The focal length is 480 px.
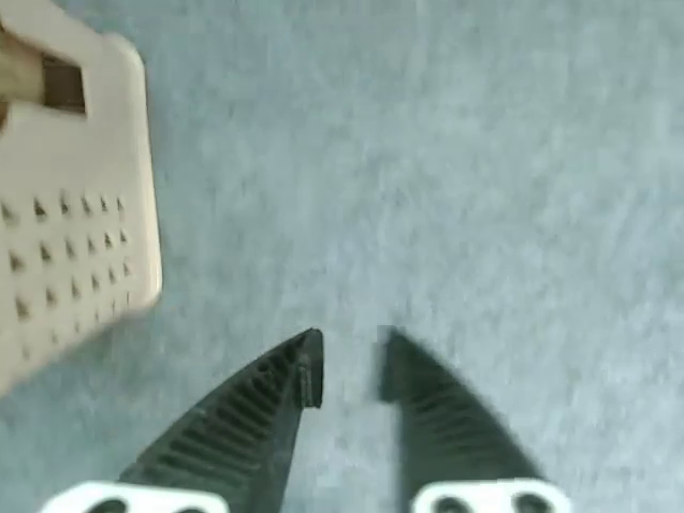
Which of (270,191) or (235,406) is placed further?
(270,191)

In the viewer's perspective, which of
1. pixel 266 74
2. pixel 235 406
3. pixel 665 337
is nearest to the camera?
pixel 235 406

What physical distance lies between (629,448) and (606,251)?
123mm

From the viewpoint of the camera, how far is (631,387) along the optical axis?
28.3 centimetres

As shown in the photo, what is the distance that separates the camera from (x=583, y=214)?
26.7cm

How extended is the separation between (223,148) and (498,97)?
14.8cm

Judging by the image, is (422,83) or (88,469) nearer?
(422,83)

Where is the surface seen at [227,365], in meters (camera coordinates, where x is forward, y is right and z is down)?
(0.275, -0.065, 0.061)

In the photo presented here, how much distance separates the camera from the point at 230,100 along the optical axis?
25.3cm

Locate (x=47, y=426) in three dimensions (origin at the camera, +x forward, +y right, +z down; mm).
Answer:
(276, -165, 96)

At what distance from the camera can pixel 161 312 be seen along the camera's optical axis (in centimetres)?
26.9

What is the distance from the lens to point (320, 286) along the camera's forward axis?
10.59 inches

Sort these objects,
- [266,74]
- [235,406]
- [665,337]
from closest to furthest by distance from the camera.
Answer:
[235,406]
[266,74]
[665,337]

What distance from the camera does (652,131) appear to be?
26.1 cm

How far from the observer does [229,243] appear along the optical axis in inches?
10.38

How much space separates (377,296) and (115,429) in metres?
0.166

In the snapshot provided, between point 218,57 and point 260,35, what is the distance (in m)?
0.024

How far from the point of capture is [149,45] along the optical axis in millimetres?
248

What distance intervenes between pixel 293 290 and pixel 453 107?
13.1cm

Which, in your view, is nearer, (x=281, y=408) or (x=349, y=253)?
(x=281, y=408)

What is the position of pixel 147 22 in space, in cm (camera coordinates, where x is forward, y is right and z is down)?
(24.6, -9.7, -11.7)

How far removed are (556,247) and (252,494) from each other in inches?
9.36

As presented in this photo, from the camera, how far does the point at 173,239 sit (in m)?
0.263
